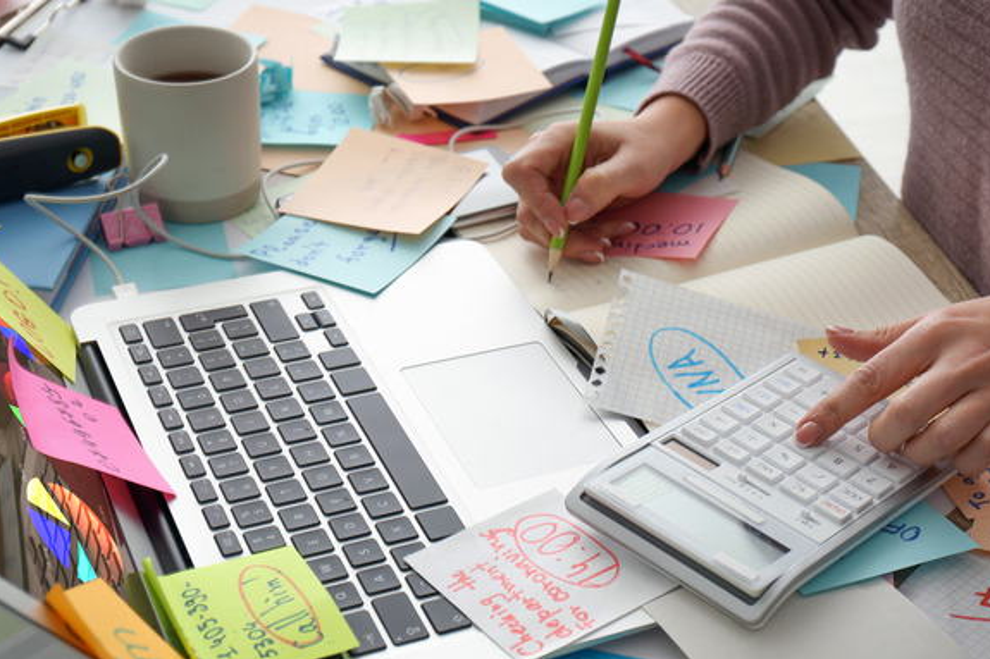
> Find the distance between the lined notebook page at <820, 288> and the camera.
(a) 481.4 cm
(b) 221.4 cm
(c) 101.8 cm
(c)
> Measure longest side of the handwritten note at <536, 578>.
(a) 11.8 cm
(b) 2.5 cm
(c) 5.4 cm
(a)
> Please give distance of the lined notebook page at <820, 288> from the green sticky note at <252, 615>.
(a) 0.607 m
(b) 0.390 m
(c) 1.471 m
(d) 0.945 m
(b)
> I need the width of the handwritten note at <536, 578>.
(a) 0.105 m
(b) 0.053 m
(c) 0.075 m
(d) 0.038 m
(c)
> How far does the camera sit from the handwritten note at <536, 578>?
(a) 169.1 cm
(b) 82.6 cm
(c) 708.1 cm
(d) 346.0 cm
(b)
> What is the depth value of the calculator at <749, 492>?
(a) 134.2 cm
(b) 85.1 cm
(b)
